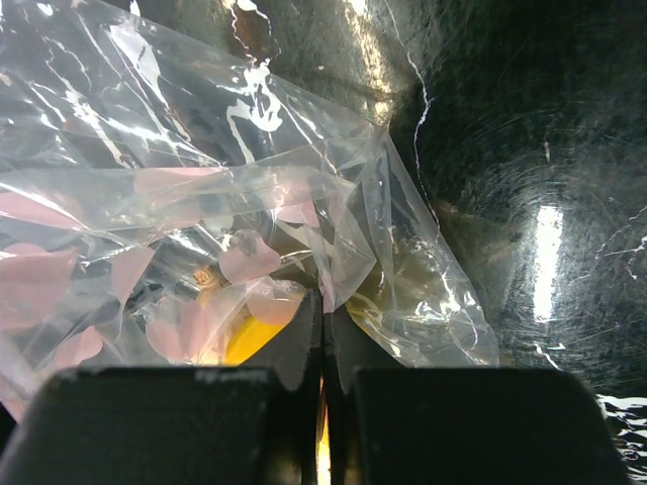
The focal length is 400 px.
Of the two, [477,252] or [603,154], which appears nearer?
[603,154]

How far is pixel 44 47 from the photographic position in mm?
137

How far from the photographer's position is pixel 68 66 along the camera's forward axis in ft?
0.458

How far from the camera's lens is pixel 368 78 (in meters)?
0.099

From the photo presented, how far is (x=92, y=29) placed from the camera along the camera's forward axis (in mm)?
123

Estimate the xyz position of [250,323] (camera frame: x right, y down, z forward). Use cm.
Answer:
(-3.3, 3.2, 16.7)

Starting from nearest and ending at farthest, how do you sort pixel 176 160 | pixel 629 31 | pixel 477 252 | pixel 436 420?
pixel 436 420, pixel 629 31, pixel 477 252, pixel 176 160

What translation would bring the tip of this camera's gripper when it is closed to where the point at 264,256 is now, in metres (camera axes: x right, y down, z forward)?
(-0.025, -0.015, 0.016)

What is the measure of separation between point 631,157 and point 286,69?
86 millimetres

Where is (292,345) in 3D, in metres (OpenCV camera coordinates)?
(-0.008, 0.023, 0.092)

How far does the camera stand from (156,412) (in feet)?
0.103

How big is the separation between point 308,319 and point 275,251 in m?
0.056

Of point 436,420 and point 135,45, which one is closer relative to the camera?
point 436,420

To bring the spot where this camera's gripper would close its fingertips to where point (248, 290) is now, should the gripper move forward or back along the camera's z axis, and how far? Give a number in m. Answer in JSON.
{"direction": "forward", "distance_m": 0.024}

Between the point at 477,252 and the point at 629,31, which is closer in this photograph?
the point at 629,31

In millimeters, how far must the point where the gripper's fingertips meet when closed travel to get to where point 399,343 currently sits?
42

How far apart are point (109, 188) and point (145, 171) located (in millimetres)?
30

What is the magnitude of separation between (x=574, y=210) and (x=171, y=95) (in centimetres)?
12.7

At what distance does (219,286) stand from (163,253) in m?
0.034

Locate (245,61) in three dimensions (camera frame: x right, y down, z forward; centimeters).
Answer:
(-2.3, -5.1, 10.9)

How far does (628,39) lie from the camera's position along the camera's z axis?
0.074m

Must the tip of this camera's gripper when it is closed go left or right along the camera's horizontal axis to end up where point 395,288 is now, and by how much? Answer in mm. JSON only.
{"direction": "right", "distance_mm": 28}

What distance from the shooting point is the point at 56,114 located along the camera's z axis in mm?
162

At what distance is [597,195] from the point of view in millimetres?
99

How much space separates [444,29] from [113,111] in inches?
4.86

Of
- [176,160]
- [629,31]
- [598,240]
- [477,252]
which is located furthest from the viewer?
[176,160]

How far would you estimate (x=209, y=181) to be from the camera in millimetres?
157
